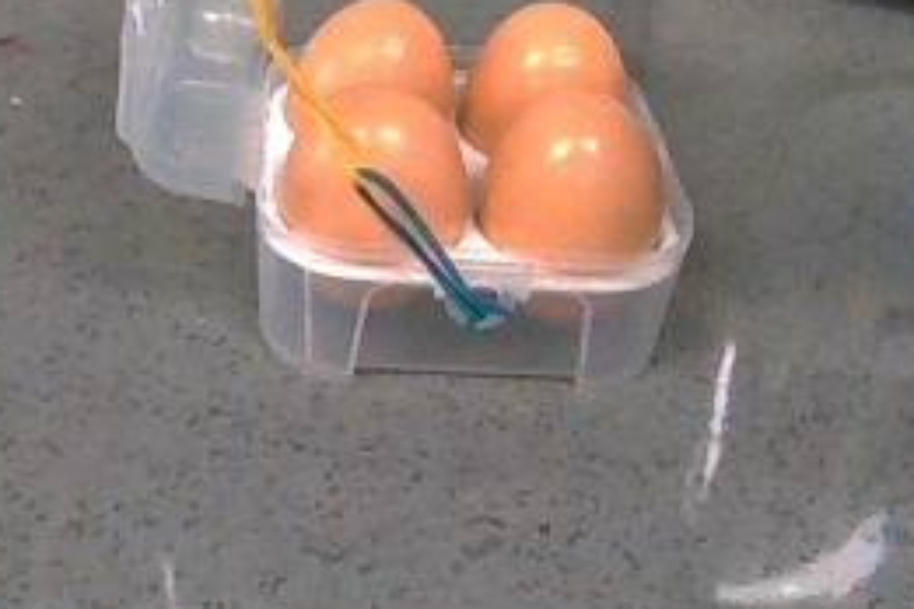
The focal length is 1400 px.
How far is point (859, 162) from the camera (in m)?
0.43
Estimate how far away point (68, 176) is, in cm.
39.8
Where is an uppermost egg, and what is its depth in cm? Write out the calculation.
Pixel: (548, 47)
Opposite edges: (467, 94), (611, 39)
Span in the image = √((611 − 467)² + (94 − 39)²) = 154 px
True span ≈ 3.9 cm
Distance = focal length × true span / span in the image = 1400 × 3.9 / 154 = 35.5 cm
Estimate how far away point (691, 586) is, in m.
0.28
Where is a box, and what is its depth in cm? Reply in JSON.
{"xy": [197, 85], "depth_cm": 30.0}
